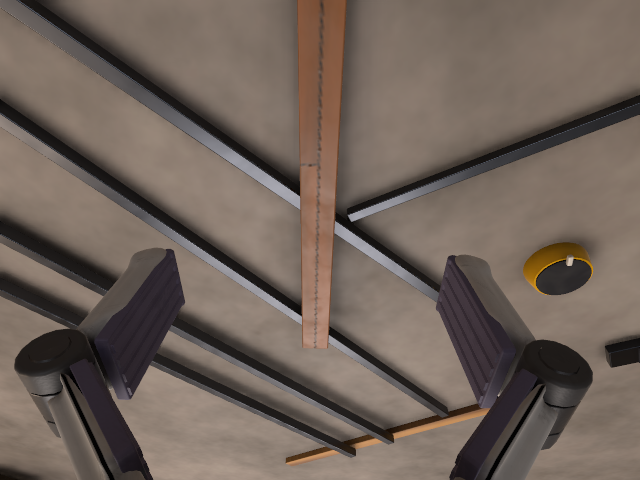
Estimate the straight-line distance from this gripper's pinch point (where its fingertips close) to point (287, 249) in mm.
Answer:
365

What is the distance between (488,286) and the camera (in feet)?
0.37

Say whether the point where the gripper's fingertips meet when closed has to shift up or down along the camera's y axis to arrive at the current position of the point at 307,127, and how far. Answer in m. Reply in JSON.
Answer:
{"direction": "up", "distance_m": 0.123}

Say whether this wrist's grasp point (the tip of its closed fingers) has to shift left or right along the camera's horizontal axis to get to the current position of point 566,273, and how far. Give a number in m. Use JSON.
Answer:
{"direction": "right", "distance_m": 0.322}

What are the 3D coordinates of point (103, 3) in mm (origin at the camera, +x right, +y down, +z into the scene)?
(-191, -209, 321)

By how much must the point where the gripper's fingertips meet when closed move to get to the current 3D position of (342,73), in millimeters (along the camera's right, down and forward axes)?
(23, -162, 189)

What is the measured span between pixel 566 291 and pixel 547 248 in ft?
0.23

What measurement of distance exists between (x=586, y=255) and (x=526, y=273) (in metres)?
0.07

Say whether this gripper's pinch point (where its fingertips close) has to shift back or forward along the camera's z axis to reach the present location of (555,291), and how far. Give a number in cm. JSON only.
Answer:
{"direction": "forward", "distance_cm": 35.7}

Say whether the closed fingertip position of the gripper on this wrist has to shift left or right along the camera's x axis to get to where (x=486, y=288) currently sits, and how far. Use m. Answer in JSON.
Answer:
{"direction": "right", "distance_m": 0.054}

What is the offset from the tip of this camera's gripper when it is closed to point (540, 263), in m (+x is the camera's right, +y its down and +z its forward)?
(0.290, 0.016, 0.337)

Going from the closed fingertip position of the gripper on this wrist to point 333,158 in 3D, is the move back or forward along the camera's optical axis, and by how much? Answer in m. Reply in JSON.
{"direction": "forward", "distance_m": 0.237}

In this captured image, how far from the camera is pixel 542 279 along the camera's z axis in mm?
479

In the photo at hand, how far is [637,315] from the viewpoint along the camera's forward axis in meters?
0.56

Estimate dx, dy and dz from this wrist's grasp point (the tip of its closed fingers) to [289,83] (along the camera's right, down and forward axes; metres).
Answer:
(-0.027, -0.168, 0.223)

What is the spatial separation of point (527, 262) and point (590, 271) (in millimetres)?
72

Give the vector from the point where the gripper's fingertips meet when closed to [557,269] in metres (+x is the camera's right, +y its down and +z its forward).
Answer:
(0.307, 0.024, 0.331)

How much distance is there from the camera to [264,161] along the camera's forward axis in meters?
0.41

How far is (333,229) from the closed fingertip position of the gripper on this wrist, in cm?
29.3

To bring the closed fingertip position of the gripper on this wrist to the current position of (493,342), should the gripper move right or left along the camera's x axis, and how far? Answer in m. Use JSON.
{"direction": "right", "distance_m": 0.049}
